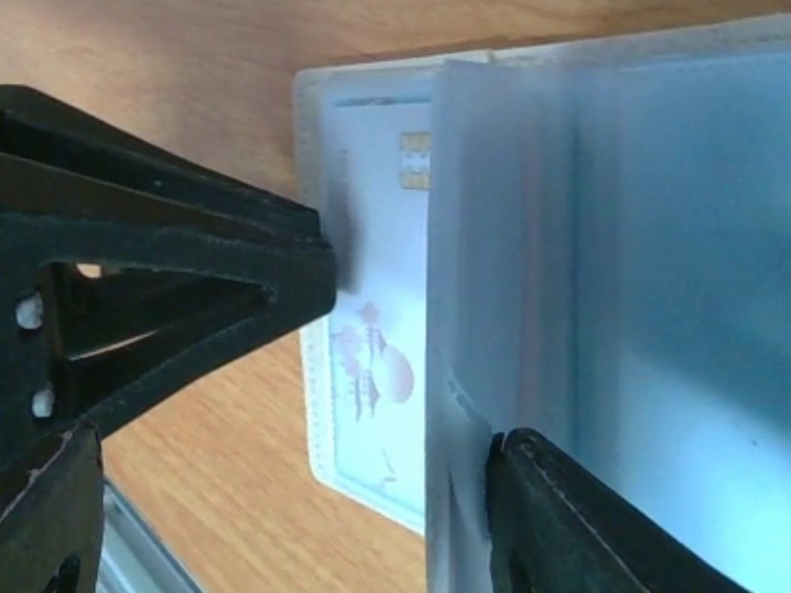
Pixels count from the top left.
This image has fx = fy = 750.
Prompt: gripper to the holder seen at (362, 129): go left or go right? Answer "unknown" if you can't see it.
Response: right

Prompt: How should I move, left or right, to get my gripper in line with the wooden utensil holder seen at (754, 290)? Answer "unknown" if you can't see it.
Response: unknown

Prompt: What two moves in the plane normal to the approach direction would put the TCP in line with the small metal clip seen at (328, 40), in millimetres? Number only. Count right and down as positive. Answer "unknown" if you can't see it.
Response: unknown

